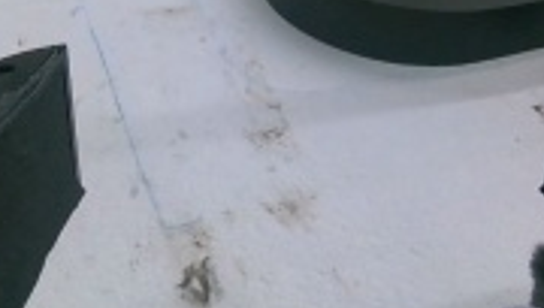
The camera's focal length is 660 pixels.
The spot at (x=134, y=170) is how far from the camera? 9.6 in.
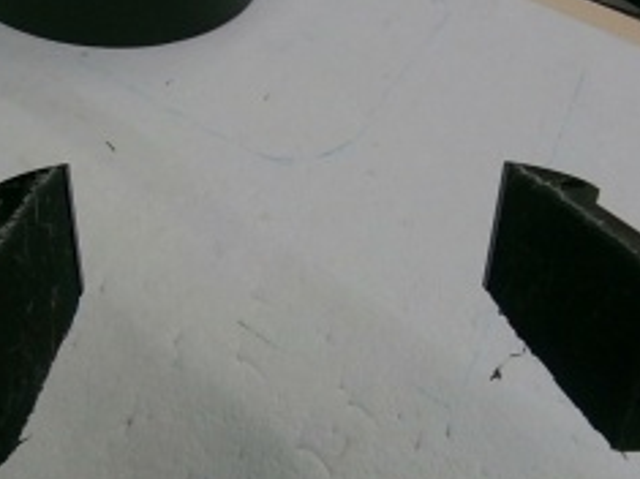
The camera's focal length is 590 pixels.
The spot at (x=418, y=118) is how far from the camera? 10.0 in.
